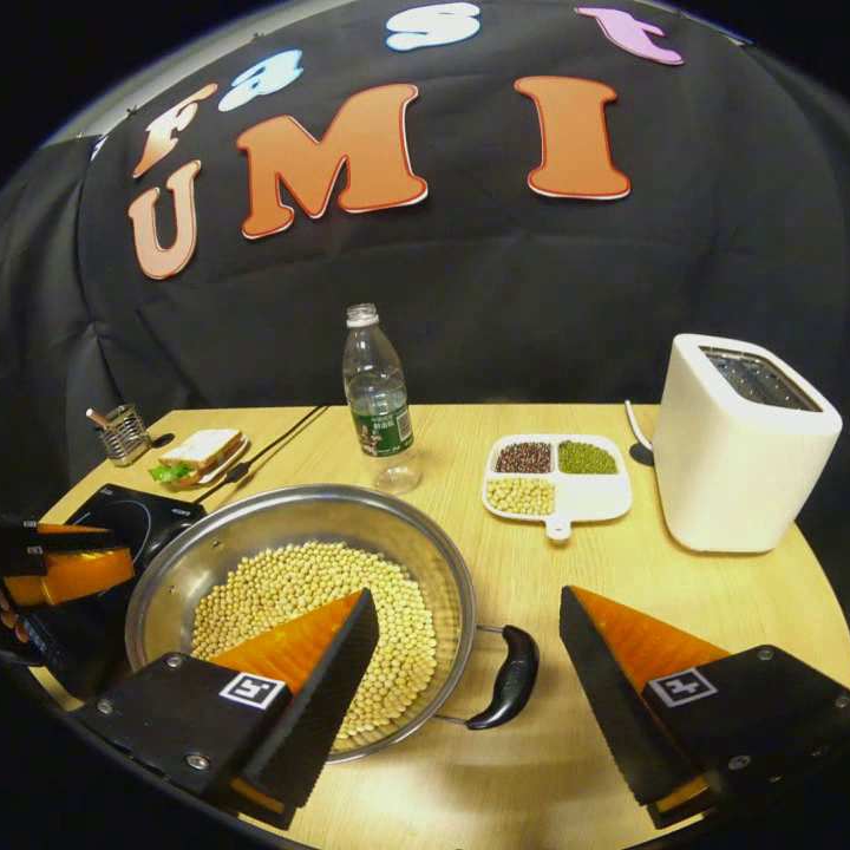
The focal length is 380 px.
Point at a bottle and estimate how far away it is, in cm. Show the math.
Position in the image: (372, 364)
Opposite edges: (348, 404), (406, 394)
Size in the image = √((406 - 348)² + (404 - 394)²) = 59 px
True size ≈ 6.0 cm
Distance from the camera = focal length × true size / size in the image = 380 × 6.0 / 59 = 38.6 cm
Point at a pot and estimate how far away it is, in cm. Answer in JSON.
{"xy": [361, 517], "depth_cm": 30.9}
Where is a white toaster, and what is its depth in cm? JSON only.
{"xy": [750, 426], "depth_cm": 21.0}
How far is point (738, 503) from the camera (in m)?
0.242
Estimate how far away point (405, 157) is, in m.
0.429
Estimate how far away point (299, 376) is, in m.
0.704
